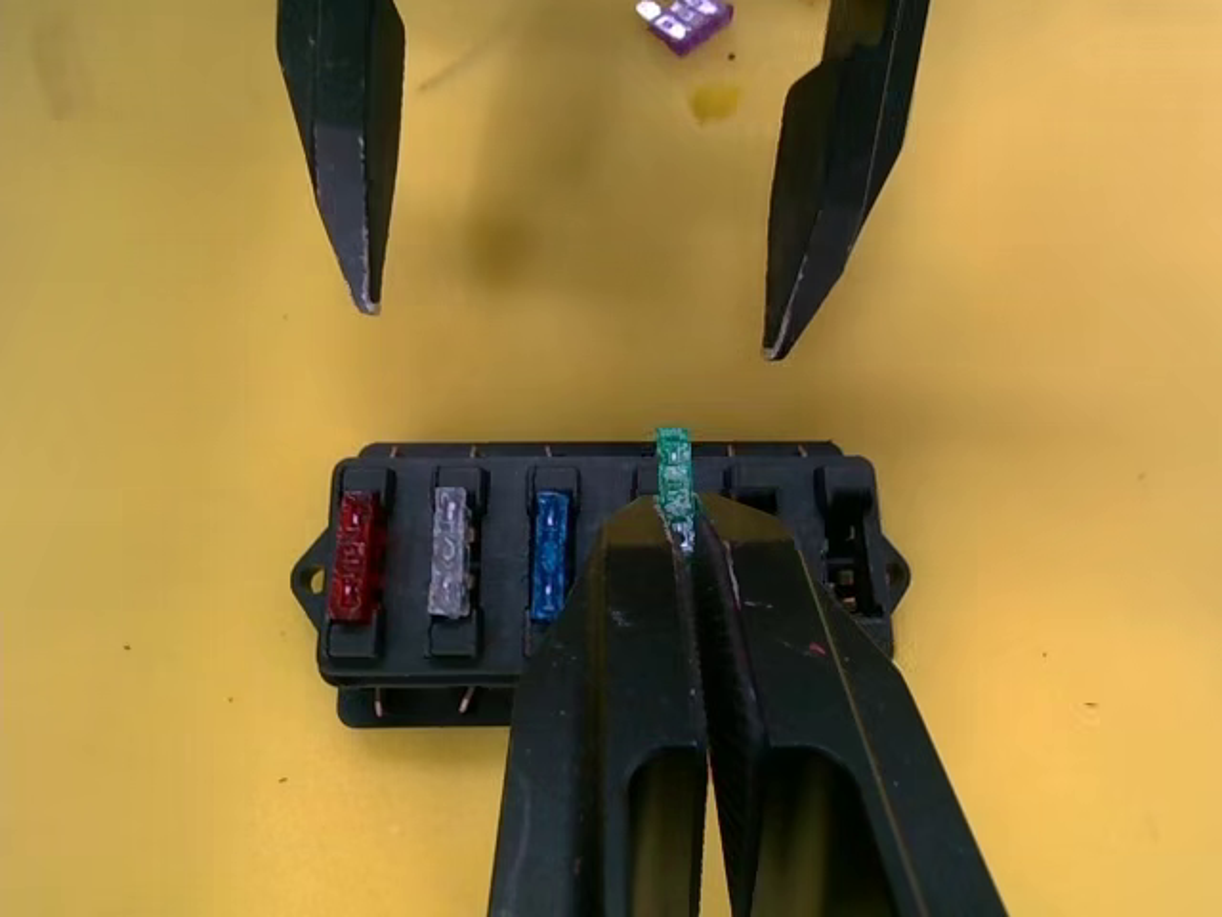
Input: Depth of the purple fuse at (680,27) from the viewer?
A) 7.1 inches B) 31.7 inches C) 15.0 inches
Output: A)
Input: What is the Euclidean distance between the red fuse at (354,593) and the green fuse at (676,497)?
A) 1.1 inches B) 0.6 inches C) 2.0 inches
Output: C)
